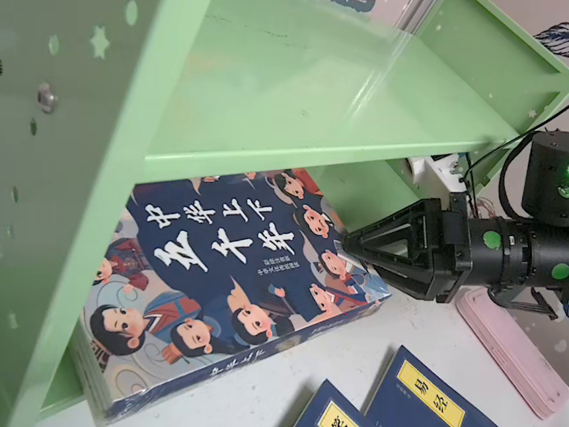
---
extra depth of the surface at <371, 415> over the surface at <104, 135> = 33.4 centimetres
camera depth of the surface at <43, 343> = 18.5 centimetres
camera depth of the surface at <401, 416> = 47.8 centimetres
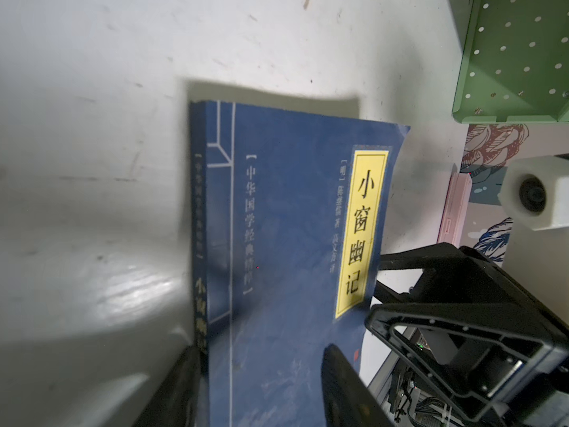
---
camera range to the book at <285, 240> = 11.0 centimetres
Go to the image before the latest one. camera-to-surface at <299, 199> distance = 44.7 centimetres
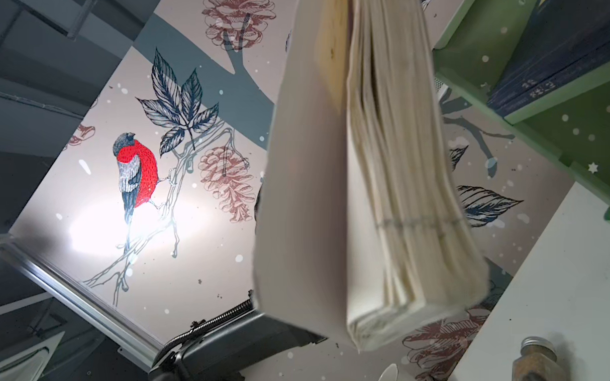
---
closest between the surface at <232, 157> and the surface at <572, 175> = the surface at <572, 175>
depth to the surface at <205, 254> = 78.5 centimetres
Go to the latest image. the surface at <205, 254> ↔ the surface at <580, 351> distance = 69.5 centimetres
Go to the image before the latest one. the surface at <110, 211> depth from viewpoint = 6.4 centimetres
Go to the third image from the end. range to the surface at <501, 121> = 49.6 centimetres
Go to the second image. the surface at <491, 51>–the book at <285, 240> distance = 48.5 centimetres
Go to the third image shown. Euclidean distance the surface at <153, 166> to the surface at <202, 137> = 12.3 centimetres
